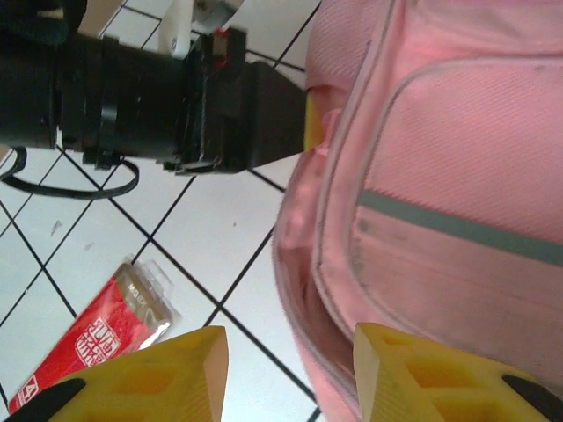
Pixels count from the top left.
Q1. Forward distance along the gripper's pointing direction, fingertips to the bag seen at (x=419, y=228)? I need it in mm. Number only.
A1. 80

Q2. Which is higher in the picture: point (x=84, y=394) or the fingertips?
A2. The fingertips

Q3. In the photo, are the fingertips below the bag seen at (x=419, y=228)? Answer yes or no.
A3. Yes

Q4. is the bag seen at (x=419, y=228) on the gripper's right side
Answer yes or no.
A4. Yes

